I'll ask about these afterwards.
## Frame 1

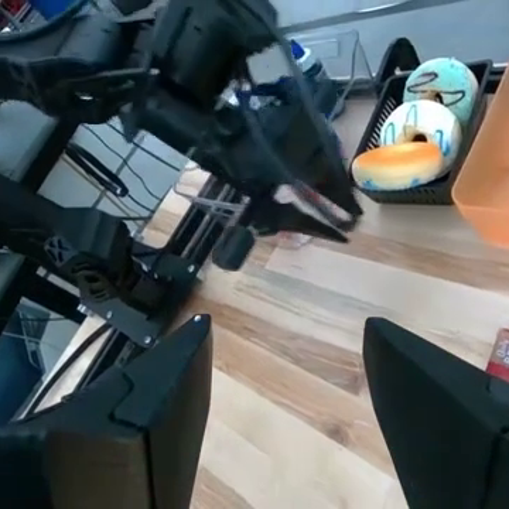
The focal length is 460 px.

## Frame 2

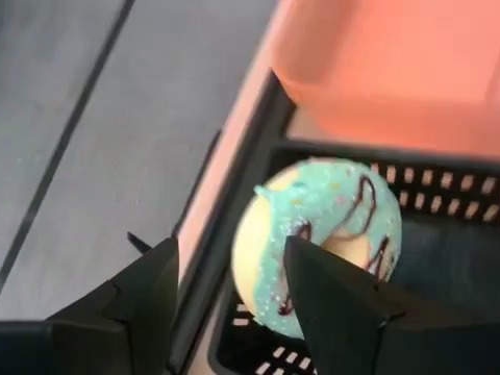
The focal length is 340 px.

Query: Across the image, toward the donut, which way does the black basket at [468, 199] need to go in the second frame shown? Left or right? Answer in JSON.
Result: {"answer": "left"}
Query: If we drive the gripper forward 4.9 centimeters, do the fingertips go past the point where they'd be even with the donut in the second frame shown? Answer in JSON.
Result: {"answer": true}
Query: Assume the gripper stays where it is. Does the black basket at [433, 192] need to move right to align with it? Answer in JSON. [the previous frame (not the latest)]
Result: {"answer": false}
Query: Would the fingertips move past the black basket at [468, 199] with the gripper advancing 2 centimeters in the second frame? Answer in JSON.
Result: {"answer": false}
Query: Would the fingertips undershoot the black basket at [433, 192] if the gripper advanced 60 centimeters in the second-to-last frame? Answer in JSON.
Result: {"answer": false}
